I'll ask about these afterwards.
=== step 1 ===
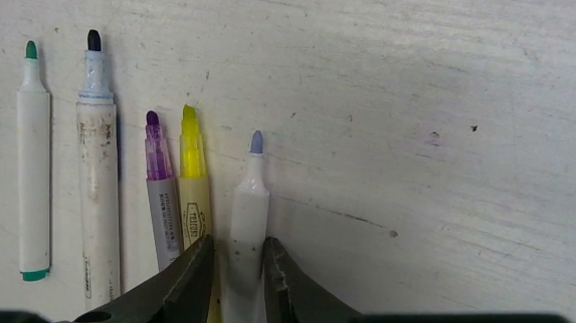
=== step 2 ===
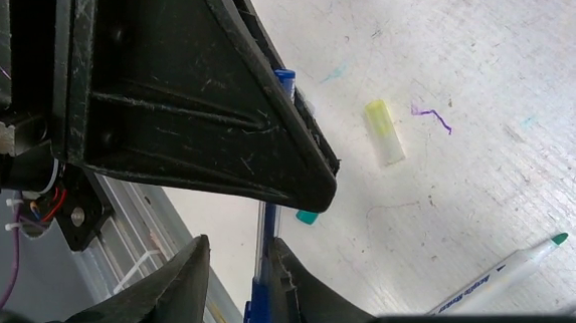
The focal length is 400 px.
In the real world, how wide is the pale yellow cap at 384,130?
0.015 m
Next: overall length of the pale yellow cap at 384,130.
0.041 m
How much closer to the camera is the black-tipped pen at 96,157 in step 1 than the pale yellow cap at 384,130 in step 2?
0.089 m
